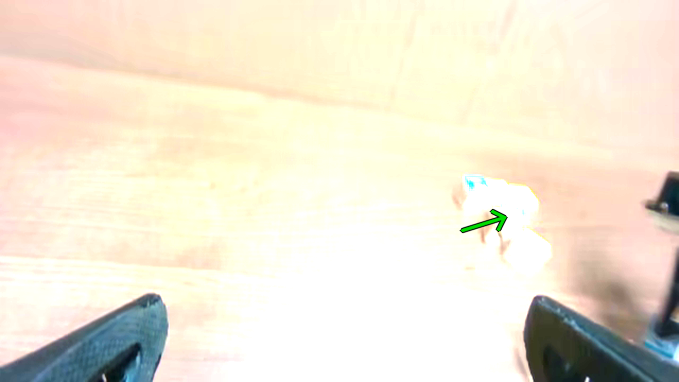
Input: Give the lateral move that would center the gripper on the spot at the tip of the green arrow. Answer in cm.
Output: 18.6 centimeters to the right.
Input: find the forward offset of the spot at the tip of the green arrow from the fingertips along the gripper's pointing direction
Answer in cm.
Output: About 26.8 centimeters.
